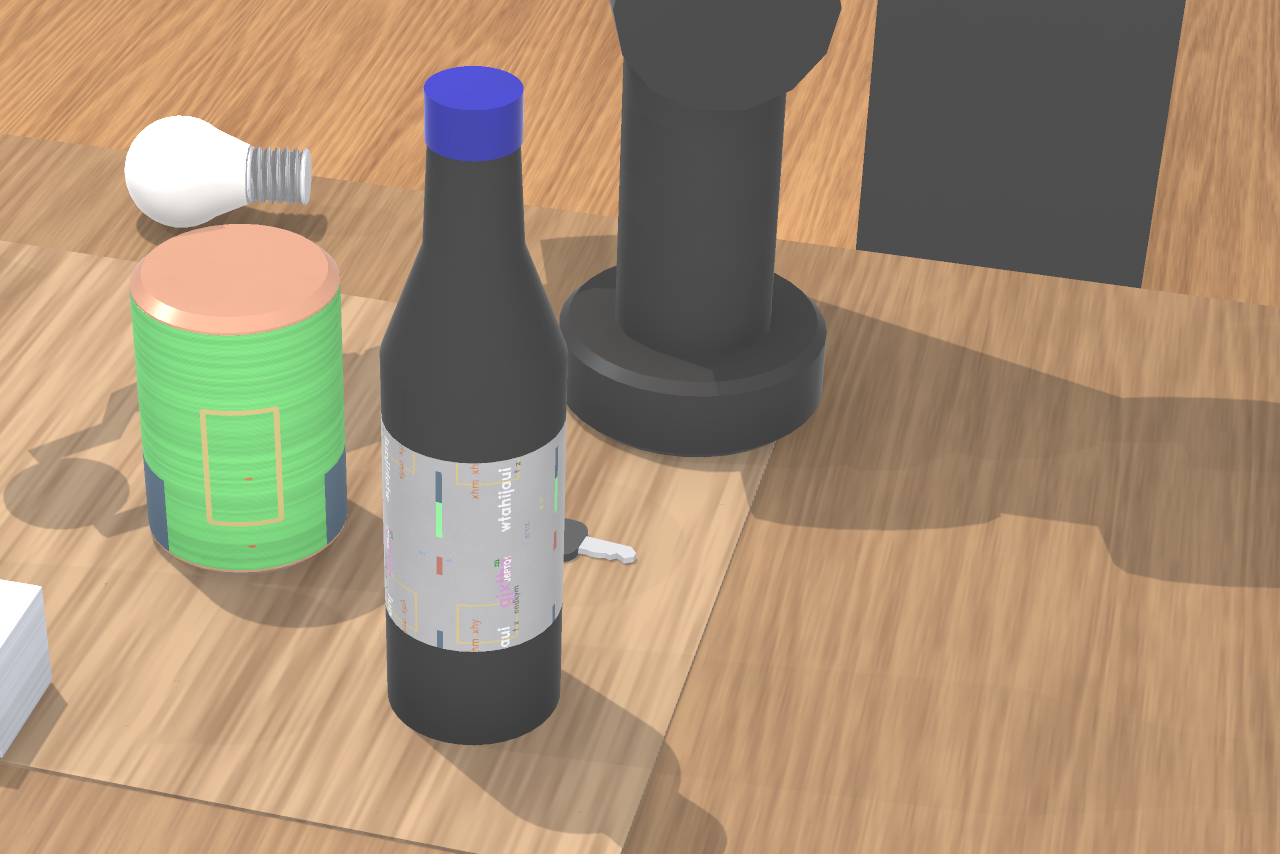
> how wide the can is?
7.3 centimetres
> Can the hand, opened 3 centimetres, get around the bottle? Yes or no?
No
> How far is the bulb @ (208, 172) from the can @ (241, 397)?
26.2 centimetres
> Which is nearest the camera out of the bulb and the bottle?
The bottle
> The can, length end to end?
12.7 centimetres
